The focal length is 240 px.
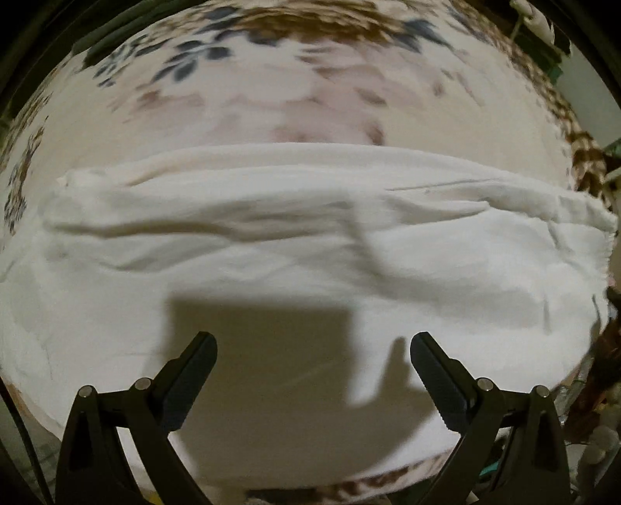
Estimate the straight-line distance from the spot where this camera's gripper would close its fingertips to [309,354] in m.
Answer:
0.02

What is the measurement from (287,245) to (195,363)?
66 millimetres

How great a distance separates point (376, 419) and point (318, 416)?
3.2 centimetres

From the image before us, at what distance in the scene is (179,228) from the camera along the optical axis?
0.11 meters

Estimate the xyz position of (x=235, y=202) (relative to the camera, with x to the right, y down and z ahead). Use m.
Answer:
(-0.036, -0.029, 0.109)

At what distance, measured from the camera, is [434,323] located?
0.360 ft

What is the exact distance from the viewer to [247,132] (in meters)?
0.11

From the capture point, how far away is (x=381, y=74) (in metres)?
0.11

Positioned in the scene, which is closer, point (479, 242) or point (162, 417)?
point (162, 417)

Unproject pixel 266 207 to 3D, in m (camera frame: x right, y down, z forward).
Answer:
(-0.021, -0.026, 0.109)

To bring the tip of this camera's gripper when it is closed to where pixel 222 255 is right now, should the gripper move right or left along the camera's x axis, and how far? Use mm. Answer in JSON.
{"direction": "left", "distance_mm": 42}

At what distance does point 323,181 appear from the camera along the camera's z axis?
0.11 meters

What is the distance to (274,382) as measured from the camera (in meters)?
0.11

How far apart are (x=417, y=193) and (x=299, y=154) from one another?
0.205ft

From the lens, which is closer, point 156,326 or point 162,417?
point 162,417

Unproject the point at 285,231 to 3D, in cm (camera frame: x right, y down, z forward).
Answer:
(-1.1, -1.4, 11.0)

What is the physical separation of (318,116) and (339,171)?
0.117 feet

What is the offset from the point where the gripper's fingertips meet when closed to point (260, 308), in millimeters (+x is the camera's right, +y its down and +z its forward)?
(-24, -13, -20)

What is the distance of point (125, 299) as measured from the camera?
111 mm

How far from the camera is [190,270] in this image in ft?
0.37

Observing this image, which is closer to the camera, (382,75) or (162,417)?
(162,417)

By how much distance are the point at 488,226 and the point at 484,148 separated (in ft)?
0.17

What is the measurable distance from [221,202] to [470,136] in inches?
5.99

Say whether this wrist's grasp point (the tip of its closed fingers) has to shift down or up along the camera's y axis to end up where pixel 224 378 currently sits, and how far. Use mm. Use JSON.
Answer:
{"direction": "down", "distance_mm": 26}

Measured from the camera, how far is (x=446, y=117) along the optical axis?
0.11m
